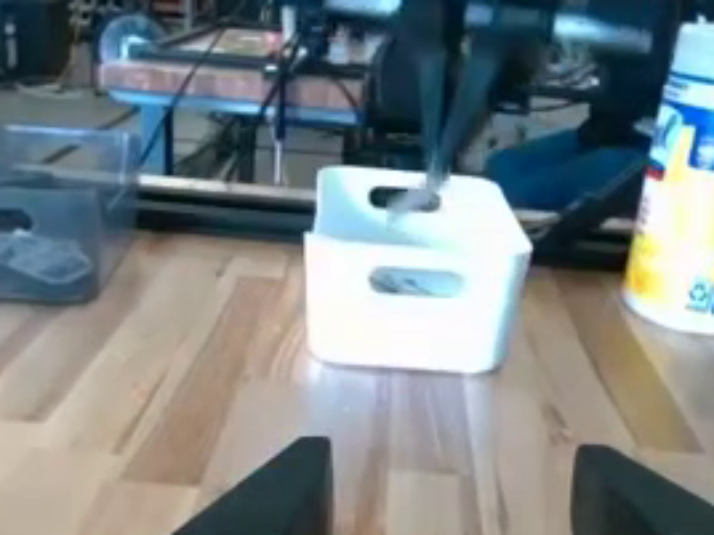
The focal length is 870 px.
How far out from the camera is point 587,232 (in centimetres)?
76.7

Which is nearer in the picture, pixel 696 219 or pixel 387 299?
pixel 387 299

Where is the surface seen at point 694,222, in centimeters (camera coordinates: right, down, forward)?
(24.2, -3.2, 61.4)

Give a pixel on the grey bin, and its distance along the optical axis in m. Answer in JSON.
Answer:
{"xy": [17, 211], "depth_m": 0.558}

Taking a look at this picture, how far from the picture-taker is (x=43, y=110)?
169.95 inches

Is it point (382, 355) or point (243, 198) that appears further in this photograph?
point (243, 198)

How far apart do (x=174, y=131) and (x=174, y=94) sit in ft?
0.523

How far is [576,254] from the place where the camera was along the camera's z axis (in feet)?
2.503

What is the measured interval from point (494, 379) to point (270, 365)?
0.460ft

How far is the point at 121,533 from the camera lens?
36.8 centimetres

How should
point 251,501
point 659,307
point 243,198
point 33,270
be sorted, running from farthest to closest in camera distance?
point 243,198 → point 659,307 → point 33,270 → point 251,501

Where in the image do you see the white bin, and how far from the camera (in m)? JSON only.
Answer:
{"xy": [414, 272], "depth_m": 0.533}

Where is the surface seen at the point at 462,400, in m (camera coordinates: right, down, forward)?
(0.063, 0.080, 0.510)

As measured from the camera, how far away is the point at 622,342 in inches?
24.00

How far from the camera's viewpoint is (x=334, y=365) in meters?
0.543

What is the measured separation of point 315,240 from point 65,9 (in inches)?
184.48

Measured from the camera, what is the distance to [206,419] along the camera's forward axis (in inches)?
18.48

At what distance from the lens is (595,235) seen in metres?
0.772

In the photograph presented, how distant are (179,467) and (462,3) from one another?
26.1 centimetres
